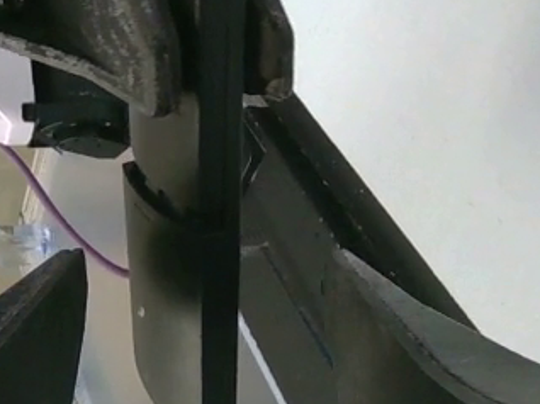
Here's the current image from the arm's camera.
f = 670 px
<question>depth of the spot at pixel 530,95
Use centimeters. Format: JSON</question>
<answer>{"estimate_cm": 31.2}</answer>
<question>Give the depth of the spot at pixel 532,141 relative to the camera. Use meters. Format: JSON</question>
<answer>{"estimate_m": 0.313}</answer>
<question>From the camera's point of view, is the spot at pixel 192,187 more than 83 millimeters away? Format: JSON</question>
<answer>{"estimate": true}</answer>
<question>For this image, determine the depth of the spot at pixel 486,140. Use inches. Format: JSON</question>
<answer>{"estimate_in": 13.1}</answer>
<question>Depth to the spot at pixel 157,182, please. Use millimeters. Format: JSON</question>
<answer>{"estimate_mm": 133}</answer>
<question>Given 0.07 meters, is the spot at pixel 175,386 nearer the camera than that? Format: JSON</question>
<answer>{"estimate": false}</answer>
